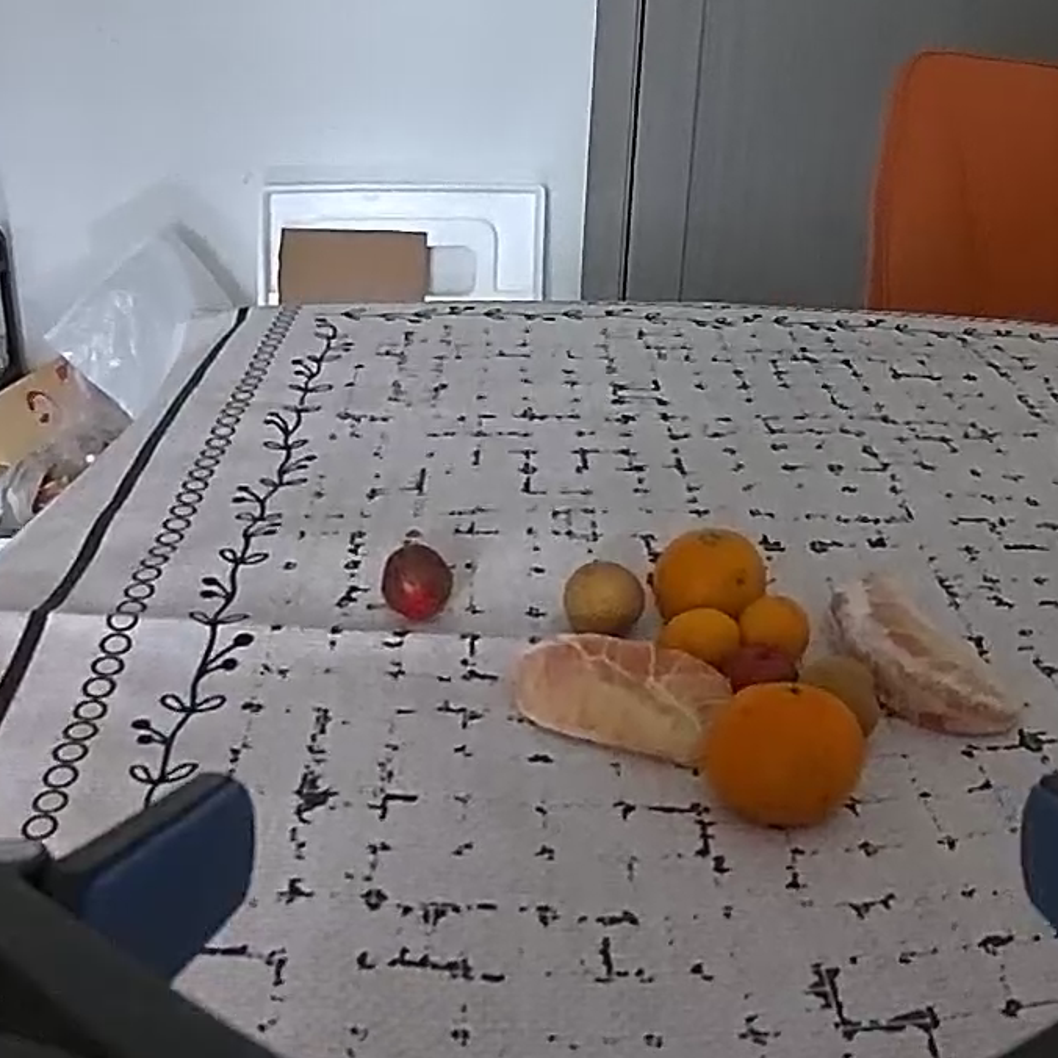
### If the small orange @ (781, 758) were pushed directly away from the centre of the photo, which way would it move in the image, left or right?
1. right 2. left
1

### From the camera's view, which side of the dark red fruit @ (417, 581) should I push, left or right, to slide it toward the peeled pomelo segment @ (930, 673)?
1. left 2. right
1

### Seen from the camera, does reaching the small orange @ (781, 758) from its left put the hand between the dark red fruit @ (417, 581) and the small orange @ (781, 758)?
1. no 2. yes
2

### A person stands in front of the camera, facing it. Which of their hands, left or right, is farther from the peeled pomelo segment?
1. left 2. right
2

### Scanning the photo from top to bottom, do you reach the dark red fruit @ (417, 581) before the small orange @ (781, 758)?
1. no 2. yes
2

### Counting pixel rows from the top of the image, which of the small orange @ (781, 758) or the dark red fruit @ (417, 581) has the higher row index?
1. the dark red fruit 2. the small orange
2

